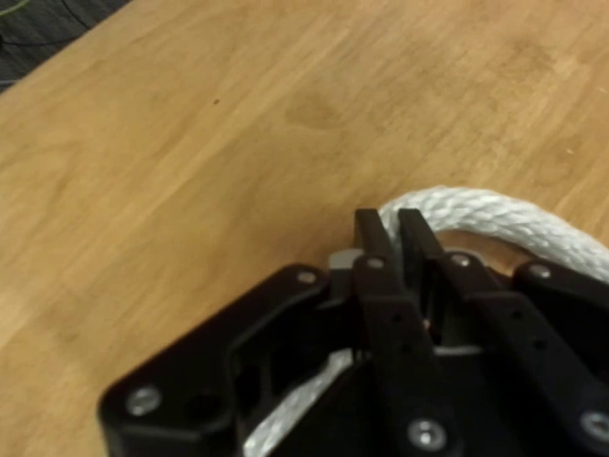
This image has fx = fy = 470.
Q: Could you check if the spot at pixel (593, 65) is closer to the camera than 17 cm? Write 1 for yes and 0 for no.
A: 0
Q: In this image, is the spot at pixel (472, 171) over 40 cm away from the camera? Write 1 for yes and 0 for no.
A: 0
Q: Tell me how far into the scene the spot at pixel (133, 32) sits, measured from the camera.
A: 22.6 cm.
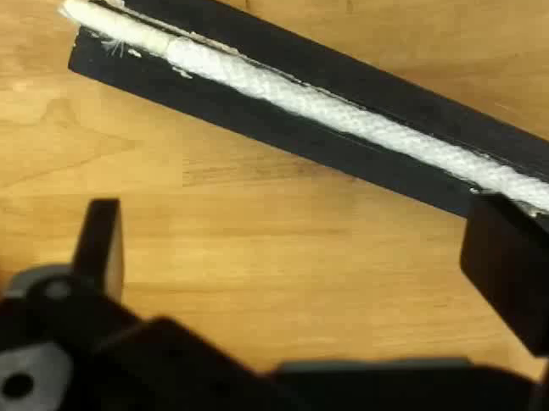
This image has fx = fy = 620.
Q: Could you check if the spot at pixel (373, 52) is closer to the camera than 70 cm? Write 1 for yes and 0 for no.
A: 1
Q: In this image, is the spot at pixel (414, 218) over 30 cm away from the camera? Write 1 for yes and 0 for no.
A: 1
Q: Tell me how far into the scene the spot at pixel (8, 236) sits, measured from the camera.
A: 45.2 cm.
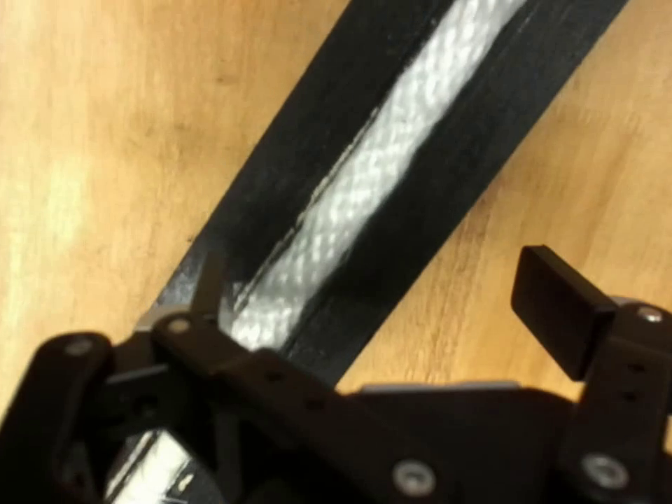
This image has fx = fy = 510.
Q: Could you check if the straight black board at (437, 189) is closer to the camera than 6 cm? Write 1 for yes and 0 for no.
A: 0
Q: In this image, is the wooden table at (80, 176) over 13 cm away from the camera? Write 1 for yes and 0 for no.
A: 1
Q: Tell me how far into the scene the spot at pixel (21, 407) sits, measured from the camera.
A: 8.2 cm.
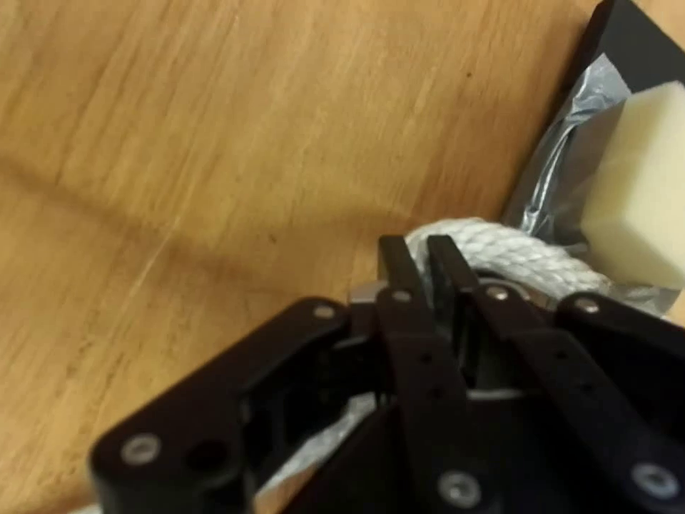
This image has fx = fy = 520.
Q: Could you check if the spot at pixel (337, 310) is closer to the camera than 20 cm? Write 1 for yes and 0 for no.
A: 1
Q: In this image, is the spot at pixel (70, 395) over 8 cm away from the camera? Write 1 for yes and 0 for no.
A: 1
Q: Tell me how far into the scene the spot at pixel (548, 188) sits, measured from the camera.
A: 21.2 cm.
